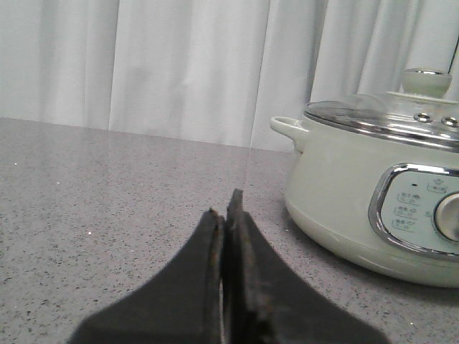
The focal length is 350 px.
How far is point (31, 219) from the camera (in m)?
0.357
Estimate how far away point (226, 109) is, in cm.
78.0
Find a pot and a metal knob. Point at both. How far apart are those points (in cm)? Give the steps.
Pot: at (371, 189), depth: about 30.3 cm
Metal knob: at (447, 211), depth: about 27.6 cm
Offset across the image: about 5.0 cm
Depth offset = 30.3 - 27.6 = 2.7 cm
Straight-line distance = sqrt(offset across the image^2 + depth offset^2) = sqrt(5.0^2 + 2.7^2) = 5.7 cm
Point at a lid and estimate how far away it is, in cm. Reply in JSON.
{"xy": [414, 117], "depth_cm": 30.8}
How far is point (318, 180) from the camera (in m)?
0.345
